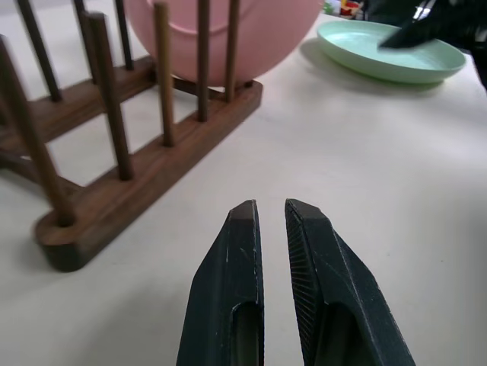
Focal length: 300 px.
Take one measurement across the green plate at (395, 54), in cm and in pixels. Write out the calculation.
True size ≈ 17.1 cm
Opposite edges: (318, 35), (459, 70)
Apparent size = √((459 - 318)² + (70 - 35)²) = 145 px
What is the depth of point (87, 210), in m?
0.142
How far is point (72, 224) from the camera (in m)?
0.135
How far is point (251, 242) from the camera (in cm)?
7.2
